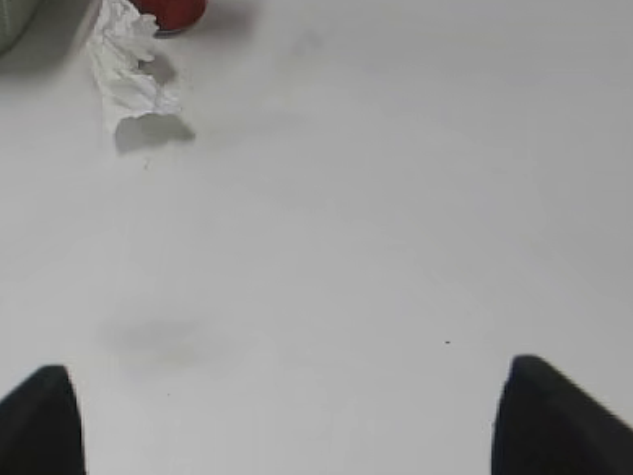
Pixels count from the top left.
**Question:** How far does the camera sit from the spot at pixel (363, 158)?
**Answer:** 44.3 cm

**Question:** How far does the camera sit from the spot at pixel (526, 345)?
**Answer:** 36.8 cm

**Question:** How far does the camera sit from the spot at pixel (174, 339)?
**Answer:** 36.9 cm

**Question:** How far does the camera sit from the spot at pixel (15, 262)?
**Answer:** 39.6 cm

